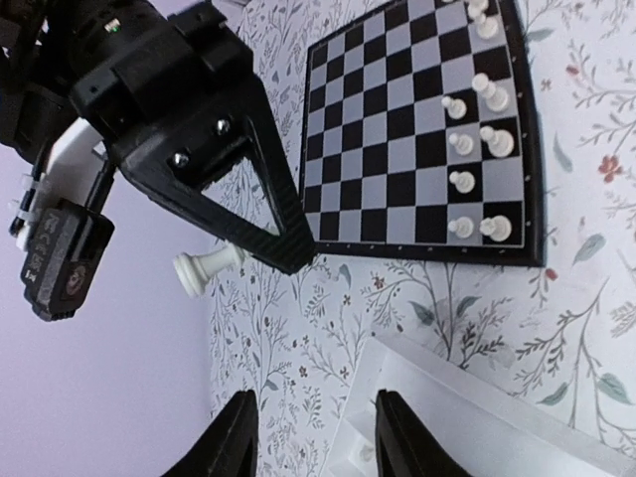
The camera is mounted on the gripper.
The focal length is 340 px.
The board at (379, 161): how do the jaws need to move on all three axes to get there in centimeters?
5.9 cm right / 1.5 cm up / 25.0 cm forward
The white pawn at (500, 139): how do the jaws need to move on all three axes to get there in centimeters?
12.8 cm right / 5.8 cm up / 15.2 cm forward
